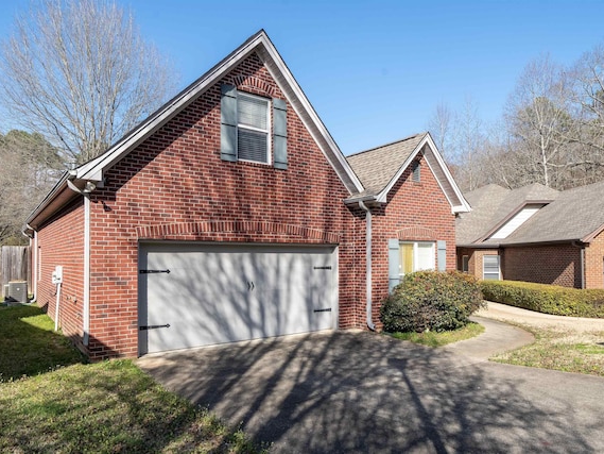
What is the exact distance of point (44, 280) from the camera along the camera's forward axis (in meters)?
13.9

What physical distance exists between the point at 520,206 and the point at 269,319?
1735 cm

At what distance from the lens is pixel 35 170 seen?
24.5m

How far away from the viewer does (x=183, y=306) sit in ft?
27.8

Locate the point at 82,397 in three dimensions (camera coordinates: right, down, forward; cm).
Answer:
(-301, 233, 564)

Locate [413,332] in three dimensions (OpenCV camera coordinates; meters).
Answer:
(2.78, 2.62, 10.25)

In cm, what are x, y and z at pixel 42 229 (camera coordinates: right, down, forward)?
(-891, 7, 1414)

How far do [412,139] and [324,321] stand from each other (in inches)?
234

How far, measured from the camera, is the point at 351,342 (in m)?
9.43

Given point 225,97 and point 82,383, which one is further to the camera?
point 225,97

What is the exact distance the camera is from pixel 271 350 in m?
8.63

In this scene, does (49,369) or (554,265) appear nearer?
(49,369)

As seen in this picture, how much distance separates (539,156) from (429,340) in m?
31.1

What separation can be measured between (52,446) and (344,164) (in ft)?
28.0

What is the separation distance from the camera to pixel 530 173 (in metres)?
34.7

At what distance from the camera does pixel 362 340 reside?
9.64 m

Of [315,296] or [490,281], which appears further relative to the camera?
[490,281]

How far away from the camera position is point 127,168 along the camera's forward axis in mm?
7836

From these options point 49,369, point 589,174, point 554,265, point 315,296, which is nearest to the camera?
point 49,369

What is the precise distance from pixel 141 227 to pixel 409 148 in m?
7.66

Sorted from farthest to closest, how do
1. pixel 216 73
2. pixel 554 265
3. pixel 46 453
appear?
pixel 554 265 > pixel 216 73 > pixel 46 453

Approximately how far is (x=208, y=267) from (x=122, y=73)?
2015 centimetres

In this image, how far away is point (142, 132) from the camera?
788cm
